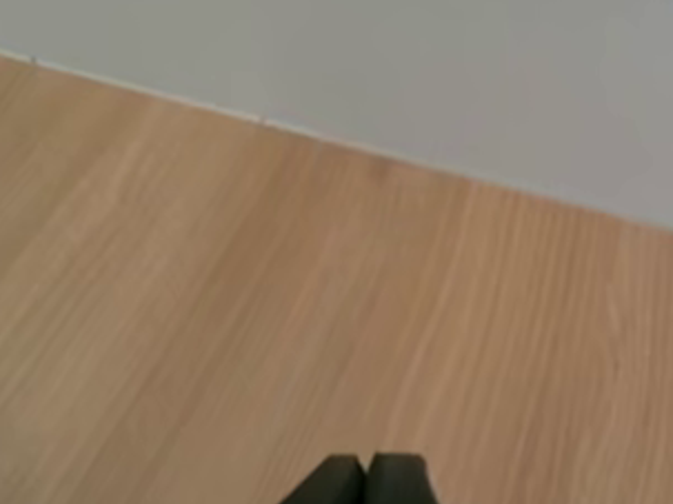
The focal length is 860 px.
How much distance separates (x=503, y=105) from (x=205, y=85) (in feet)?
0.536

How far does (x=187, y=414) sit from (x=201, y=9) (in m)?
0.202

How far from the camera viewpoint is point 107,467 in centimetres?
34.6

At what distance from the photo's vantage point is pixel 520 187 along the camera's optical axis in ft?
1.470

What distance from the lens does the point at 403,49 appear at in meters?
0.413

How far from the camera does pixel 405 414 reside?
360 mm

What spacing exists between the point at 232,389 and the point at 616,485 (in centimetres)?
16.3

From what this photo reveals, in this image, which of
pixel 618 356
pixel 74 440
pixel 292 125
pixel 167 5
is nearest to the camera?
pixel 74 440

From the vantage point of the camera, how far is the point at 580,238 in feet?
1.397

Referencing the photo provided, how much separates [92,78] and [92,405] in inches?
8.38

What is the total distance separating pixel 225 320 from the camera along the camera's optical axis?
39.2 cm

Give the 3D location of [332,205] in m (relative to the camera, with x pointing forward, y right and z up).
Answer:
(0.440, -0.001, 0.023)

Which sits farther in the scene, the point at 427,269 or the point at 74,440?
the point at 427,269

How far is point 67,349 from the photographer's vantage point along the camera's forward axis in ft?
1.255

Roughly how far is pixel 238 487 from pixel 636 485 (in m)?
0.158

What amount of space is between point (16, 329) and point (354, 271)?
147 mm

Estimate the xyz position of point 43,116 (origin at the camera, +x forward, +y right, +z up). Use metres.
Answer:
(0.480, -0.152, 0.071)

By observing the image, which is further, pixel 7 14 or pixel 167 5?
pixel 7 14

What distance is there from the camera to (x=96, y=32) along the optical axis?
18.82 inches

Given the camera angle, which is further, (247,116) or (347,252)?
(247,116)

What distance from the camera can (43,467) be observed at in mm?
345

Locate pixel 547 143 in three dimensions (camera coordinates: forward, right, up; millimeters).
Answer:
(421, 105, 54)

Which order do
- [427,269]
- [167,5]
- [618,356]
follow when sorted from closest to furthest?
1. [618,356]
2. [427,269]
3. [167,5]
